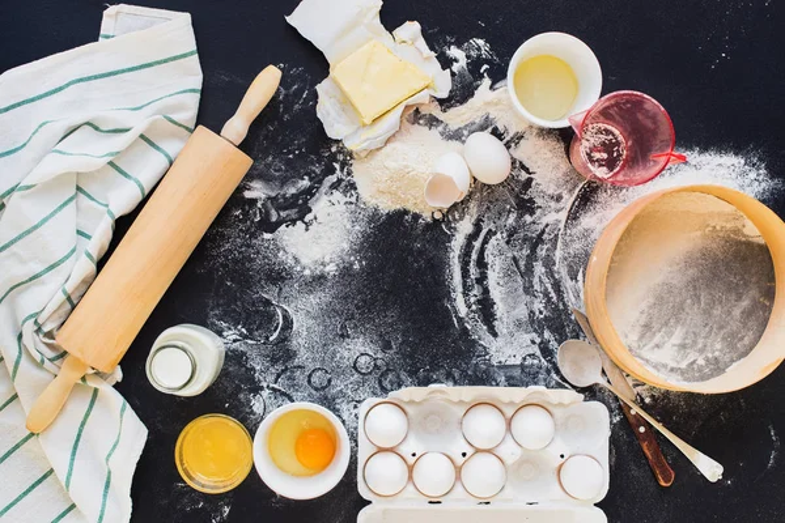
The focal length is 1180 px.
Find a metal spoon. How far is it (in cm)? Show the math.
Position in the image: (590, 374)
Endpoints: (560, 347), (720, 477)
Span in pixels = sqrt((720 - 560)**2 + (477 - 347)**2) = 206 px
Physical span ~ 20.5 cm
Distance = focal length * physical span / span in pixels = 1180 * 20.5 / 206 = 117.4 cm
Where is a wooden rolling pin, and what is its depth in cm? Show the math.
Position in the image: (153, 251)
Endpoints: (33, 432), (276, 68)
Span in pixels = sqrt((276 - 33)**2 + (432 - 68)**2) = 438 px
Physical span ~ 41.8 cm
Distance = focal length * physical span / span in pixels = 1180 * 41.8 / 438 = 112.6 cm
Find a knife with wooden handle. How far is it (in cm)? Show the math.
Position in the image: (628, 412)
Endpoints: (576, 309), (670, 484)
Span in pixels = sqrt((670 - 576)**2 + (484 - 309)**2) = 199 px
Physical span ~ 19.8 cm
Distance = focal length * physical span / span in pixels = 1180 * 19.8 / 199 = 117.4 cm
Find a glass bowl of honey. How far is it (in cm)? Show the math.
Position in the image: (213, 454)
Endpoints: (189, 484), (238, 421)
Span in pixels = sqrt((238 - 189)**2 + (484 - 421)**2) = 80 px
Physical span ~ 7.9 cm
Distance = focal length * physical span / span in pixels = 1180 * 7.9 / 80 = 116.5 cm
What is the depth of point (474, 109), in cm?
119.4
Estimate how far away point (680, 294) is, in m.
1.17
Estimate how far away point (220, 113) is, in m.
1.20
